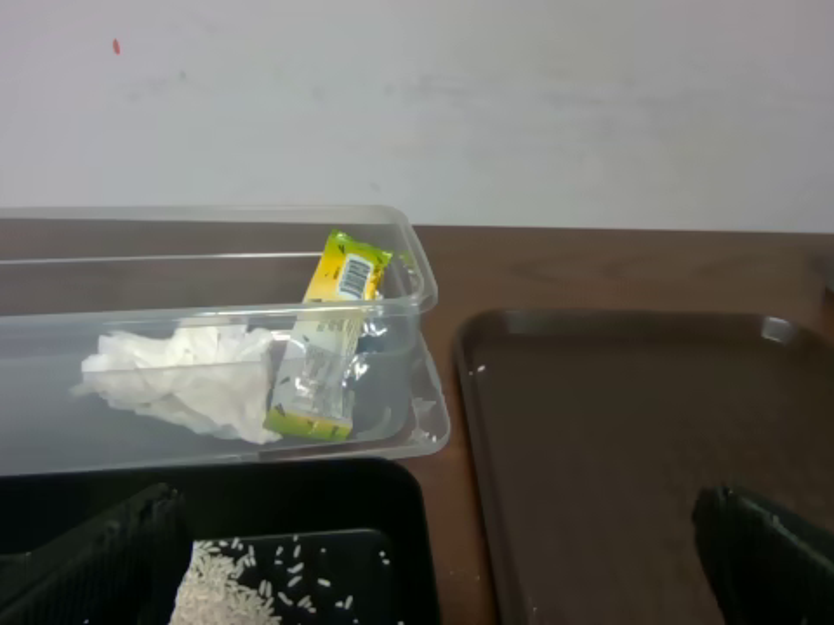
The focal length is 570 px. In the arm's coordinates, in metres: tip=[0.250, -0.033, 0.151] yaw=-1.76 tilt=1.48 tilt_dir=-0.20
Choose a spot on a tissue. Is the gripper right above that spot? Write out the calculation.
Tissue: at (186, 379)
Spot straight below the gripper: below the picture
Error right in the picture: about -0.135 m
Error up in the picture: about 0.196 m
Picture right, in the arm's axes = (cos(yaw), sin(yaw)) = (cos(-1.76), sin(-1.76)) = (-0.188, -0.982)
Picture up, in the arm's axes = (-sin(yaw), cos(yaw)) = (0.982, -0.188)
Move = error right * picture right + error up * picture up = -0.135 * (-0.188, -0.982) + 0.196 * (0.982, -0.188) = (0.218, 0.096) m
Goal = tip + move = (0.250, -0.033) + (0.218, 0.096) = (0.468, 0.063) m
Length of the move = sqrt(0.218^2 + 0.096^2) = 0.238 m
Lined up (within 0.02 m)? 0.238 >= 0.02, so no
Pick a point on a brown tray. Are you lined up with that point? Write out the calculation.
Brown tray: at (635, 407)
Spot straight below the gripper: below the picture
Error right in the picture: about 0.145 m
Error up in the picture: about 0.226 m
Picture right, in the arm's axes = (cos(yaw), sin(yaw)) = (cos(-1.76), sin(-1.76)) = (-0.188, -0.982)
Picture up, in the arm's axes = (-sin(yaw), cos(yaw)) = (0.982, -0.188)
Move = error right * picture right + error up * picture up = 0.145 * (-0.188, -0.982) + 0.226 * (0.982, -0.188) = (0.195, -0.185) m
Goal = tip + move = (0.250, -0.033) + (0.195, -0.185) = (0.445, -0.218) m
Length of the move = sqrt(0.195^2 + (-0.185)^2) = 0.269 m
Lined up (within 0.02 m)? 0.269 >= 0.02, so no
